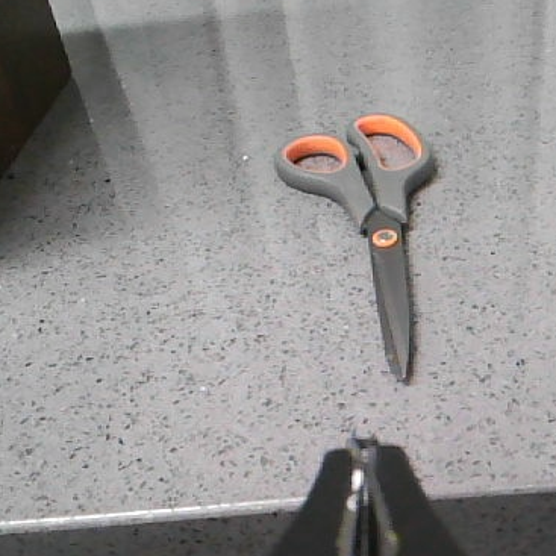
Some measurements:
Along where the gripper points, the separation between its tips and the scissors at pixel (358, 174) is 0.265 meters.
